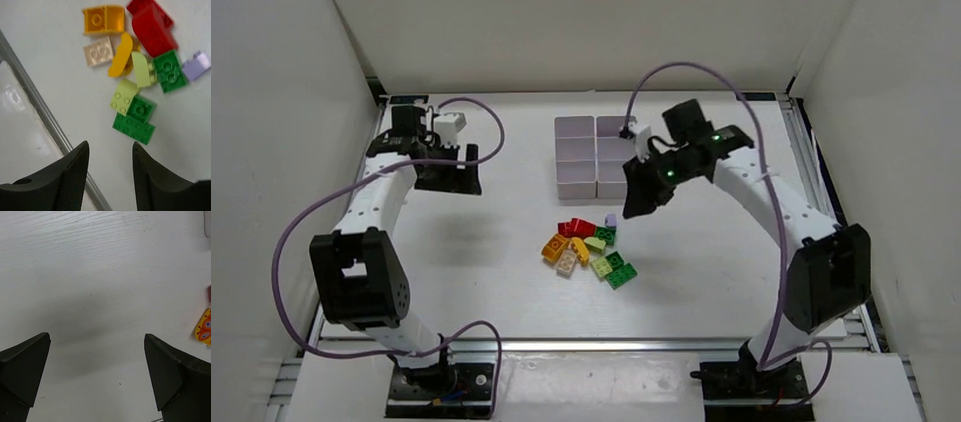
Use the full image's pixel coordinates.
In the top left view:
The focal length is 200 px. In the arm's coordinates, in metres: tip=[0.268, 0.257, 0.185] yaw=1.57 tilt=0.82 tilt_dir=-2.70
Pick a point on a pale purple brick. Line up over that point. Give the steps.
Pale purple brick: pixel (198, 66)
Going straight down, the gripper lands at: (160, 119)
Offset right in the image ≈ 0.050 m
Offset up in the image ≈ 0.070 m
Image right, in the arm's axes = (cos(yaw), sin(yaw)) = (cos(1.57), sin(1.57)) = (0.001, 1.000)
Image up, in the arm's axes = (-sin(yaw), cos(yaw)) = (-1.000, 0.001)
Move = offset right × image right + offset up × image up = 0.050 × (0.001, 1.000) + 0.070 × (-1.000, 0.001) = (-0.070, 0.050) m
New position = tip + move = (0.268, 0.257) + (-0.070, 0.050) = (0.198, 0.307) m
Distance to move = √((-0.070)² + 0.050²) = 0.086 m
Lined up already (within 0.02 m)? 0.086 ≥ 0.02, so no
